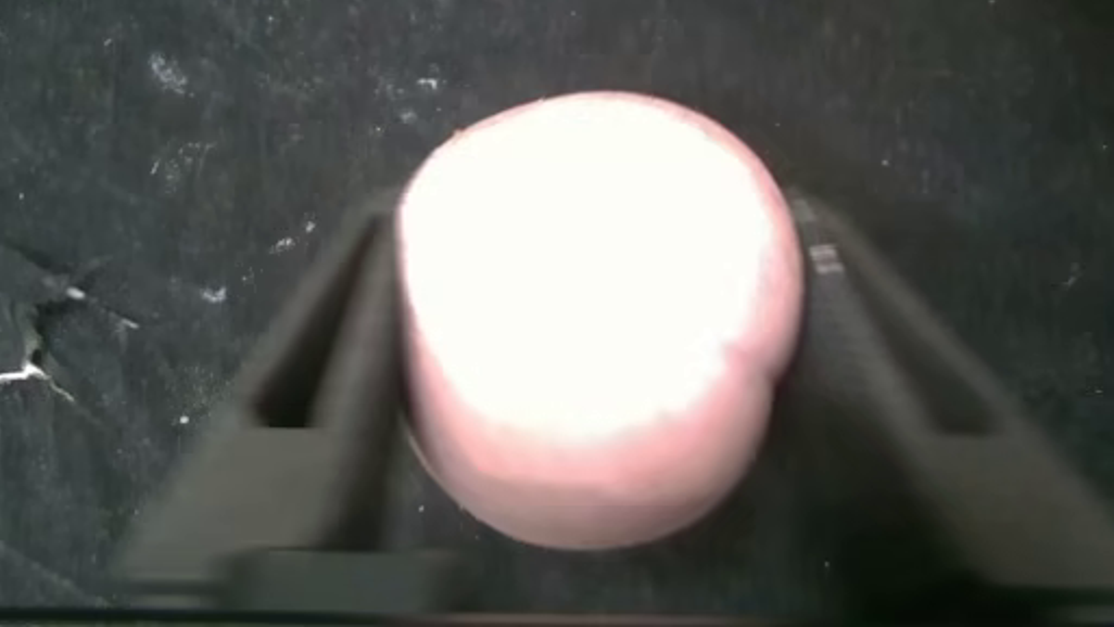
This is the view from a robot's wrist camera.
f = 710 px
Prompt: how wide is the pale mauve ball at pixel (598,239), more than 2 cm? Reply YES or NO.
Response: YES

Prompt: i need the depth for the pale mauve ball at pixel (598,239)
Tell me briefly.
Response: 9.4 cm from the camera.

